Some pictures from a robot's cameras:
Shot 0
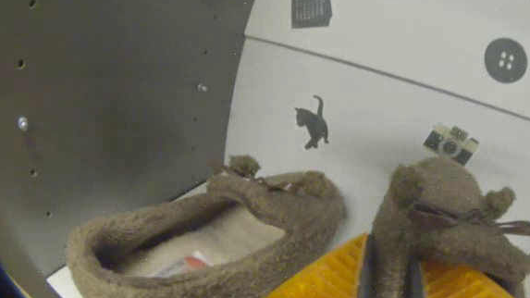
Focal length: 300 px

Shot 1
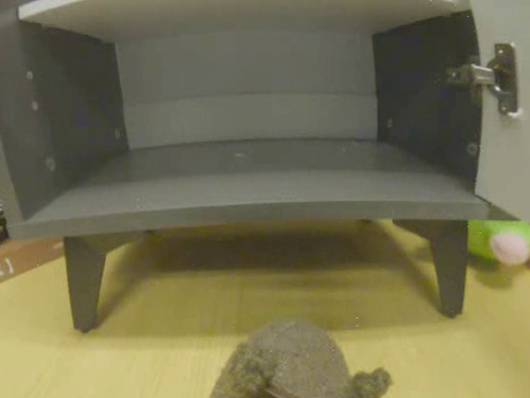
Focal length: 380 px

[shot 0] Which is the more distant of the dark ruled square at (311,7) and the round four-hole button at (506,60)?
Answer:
The dark ruled square
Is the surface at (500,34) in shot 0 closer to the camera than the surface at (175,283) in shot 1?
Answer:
Yes
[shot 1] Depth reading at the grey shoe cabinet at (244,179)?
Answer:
Approximately 0.298m
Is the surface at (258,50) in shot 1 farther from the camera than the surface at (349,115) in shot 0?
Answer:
Yes
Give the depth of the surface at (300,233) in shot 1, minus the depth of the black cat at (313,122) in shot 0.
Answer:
0.229m
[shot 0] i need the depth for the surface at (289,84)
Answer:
Approximately 0.269m
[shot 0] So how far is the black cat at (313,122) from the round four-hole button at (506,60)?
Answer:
Approximately 0.179m
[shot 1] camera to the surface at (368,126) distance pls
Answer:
Approximately 0.508m
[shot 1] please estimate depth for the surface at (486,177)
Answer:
Approximately 0.242m
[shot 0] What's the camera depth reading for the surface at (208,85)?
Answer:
Approximately 0.265m
